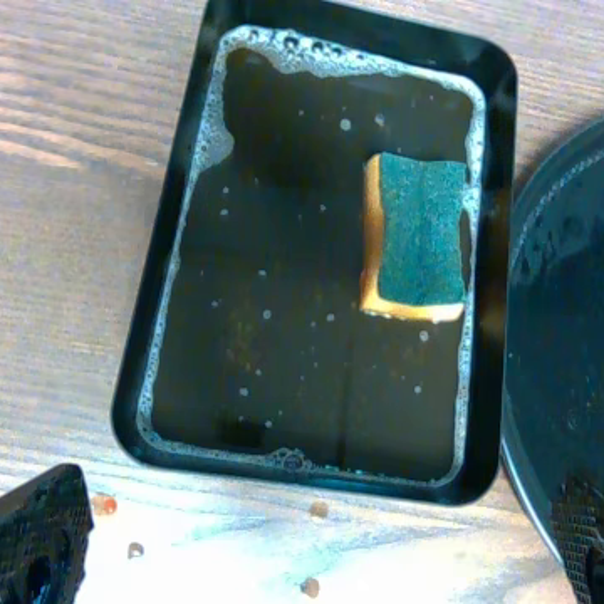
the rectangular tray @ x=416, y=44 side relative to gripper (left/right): Right
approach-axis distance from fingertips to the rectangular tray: 0.302 m
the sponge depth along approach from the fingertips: 0.203 m
